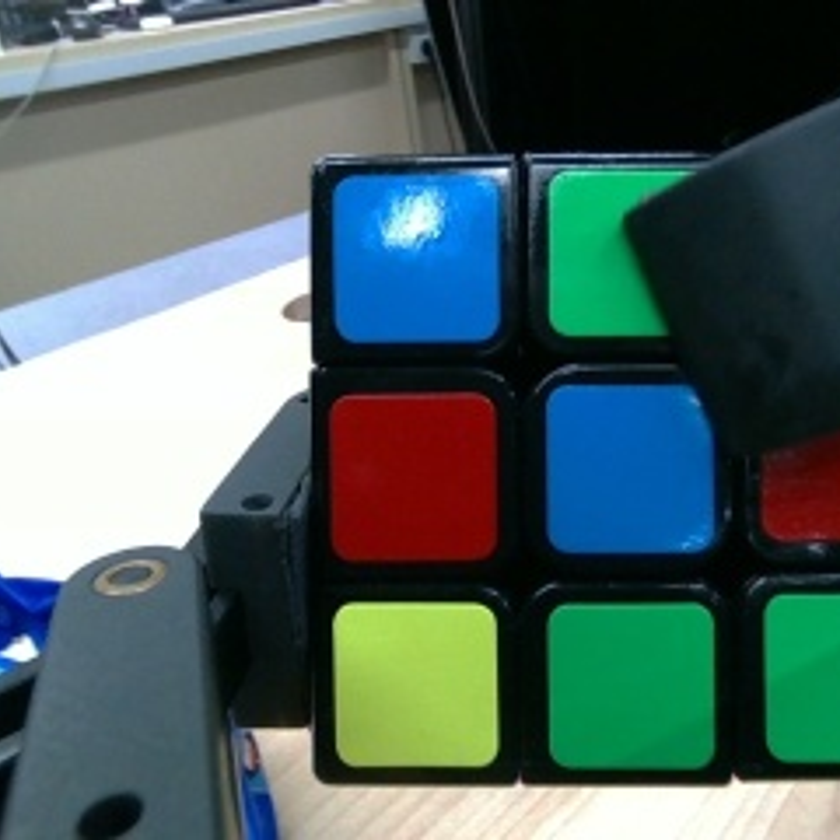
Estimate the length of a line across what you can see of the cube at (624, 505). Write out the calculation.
Actual span ~ 5.9 cm
Edges: (624, 155), (624, 782)
Span in the image = 782 - 155 = 627 px
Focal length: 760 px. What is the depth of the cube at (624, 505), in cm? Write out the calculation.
Distance from the camera = focal length * actual span / span in the image = 760 * 5.9 / 627 = 7.2 cm
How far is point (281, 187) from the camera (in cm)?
169.6
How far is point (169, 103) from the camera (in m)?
1.47
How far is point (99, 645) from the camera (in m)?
0.06
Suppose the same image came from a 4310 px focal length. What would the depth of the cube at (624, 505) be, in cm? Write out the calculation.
Distance from the camera = focal length * actual span / span in the image = 4310 * 5.9 / 627 = 40.6 cm
